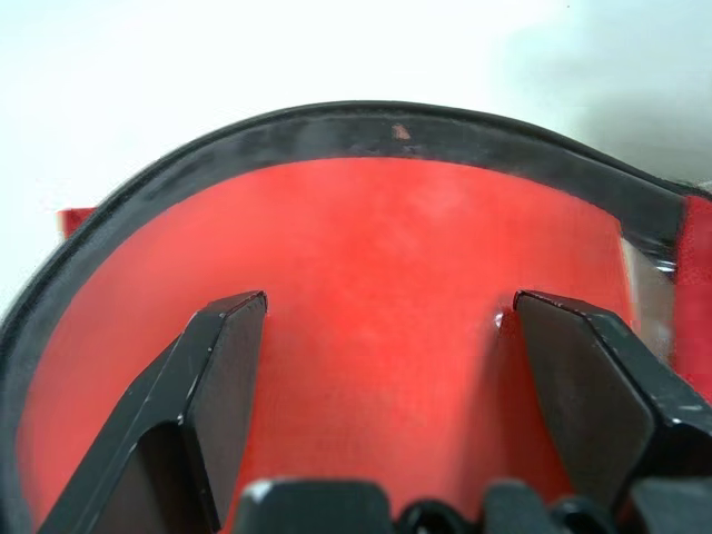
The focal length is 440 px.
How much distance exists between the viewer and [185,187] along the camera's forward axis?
131 millimetres

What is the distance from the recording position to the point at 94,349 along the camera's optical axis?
107mm

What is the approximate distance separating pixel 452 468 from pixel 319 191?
0.265 ft

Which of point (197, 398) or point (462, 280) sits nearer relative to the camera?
point (197, 398)

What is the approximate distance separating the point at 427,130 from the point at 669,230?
0.241 feet

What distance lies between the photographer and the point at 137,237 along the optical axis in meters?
0.123

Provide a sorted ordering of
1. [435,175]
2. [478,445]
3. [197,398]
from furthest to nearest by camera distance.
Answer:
[435,175] > [478,445] > [197,398]

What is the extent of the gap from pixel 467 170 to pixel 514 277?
0.037 metres

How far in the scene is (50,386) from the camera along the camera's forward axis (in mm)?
103

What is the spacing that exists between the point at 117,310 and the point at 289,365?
0.049 m

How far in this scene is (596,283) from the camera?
0.110 metres

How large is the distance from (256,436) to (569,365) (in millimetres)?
64

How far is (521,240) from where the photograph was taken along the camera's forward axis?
11.6 cm

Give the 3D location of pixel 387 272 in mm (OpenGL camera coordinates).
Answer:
(8, -1, -112)

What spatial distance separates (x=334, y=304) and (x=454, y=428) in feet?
0.130

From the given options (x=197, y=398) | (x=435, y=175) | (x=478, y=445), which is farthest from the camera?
(x=435, y=175)

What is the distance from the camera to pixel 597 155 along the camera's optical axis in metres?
0.131

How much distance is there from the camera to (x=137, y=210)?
127 millimetres

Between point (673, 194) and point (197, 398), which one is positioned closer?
point (197, 398)

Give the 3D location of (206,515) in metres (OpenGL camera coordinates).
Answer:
(-0.023, -0.037, -0.065)

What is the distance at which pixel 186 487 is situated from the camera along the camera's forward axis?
6.1 centimetres

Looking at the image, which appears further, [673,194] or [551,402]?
[673,194]

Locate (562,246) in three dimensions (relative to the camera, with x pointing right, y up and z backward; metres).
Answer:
(0.054, 0.006, -0.115)
